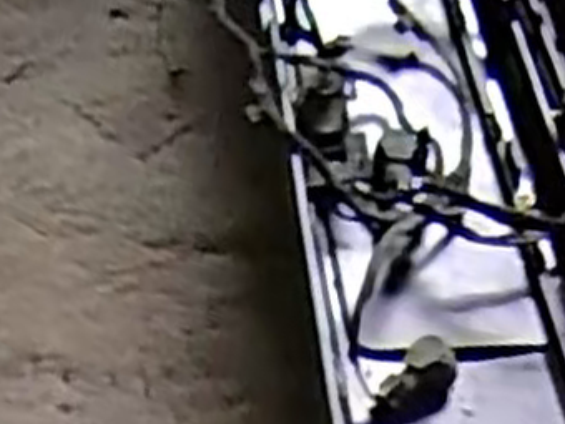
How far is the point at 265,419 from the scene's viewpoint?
751 mm

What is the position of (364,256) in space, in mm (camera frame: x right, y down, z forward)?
(52, 29, 829)

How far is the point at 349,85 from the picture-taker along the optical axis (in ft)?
2.829

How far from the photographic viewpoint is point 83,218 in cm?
83.5

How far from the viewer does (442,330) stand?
80.2 centimetres

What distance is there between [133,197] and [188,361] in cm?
12.9

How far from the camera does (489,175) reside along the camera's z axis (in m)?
0.895

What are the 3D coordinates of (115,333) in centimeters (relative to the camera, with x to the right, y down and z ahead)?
(-10.2, 7.5, 78.1)

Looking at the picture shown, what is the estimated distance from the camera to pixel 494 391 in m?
0.791

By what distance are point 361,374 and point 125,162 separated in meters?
0.220

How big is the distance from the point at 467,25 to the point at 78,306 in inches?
16.47

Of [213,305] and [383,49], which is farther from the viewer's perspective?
[383,49]

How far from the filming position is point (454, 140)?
2.970 feet

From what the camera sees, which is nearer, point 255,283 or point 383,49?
point 255,283

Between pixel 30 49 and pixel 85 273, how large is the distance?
21.6 cm

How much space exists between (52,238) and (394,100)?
25.6 centimetres

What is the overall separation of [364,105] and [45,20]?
245mm

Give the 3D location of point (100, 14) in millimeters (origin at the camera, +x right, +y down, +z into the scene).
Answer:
(-138, -151, 961)

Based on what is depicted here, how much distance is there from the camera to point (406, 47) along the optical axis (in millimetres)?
952

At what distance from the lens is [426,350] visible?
0.768 meters
